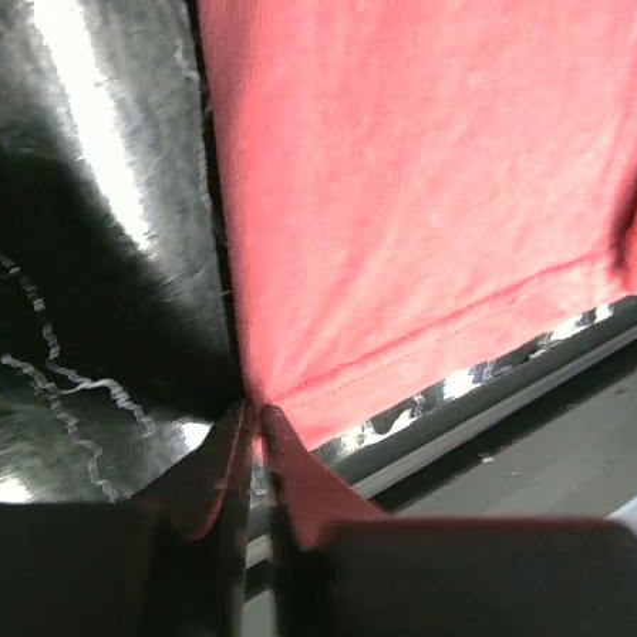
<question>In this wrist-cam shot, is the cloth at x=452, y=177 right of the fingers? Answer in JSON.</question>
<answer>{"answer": true}</answer>
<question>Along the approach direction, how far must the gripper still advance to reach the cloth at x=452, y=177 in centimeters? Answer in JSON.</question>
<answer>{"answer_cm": 4.2}</answer>
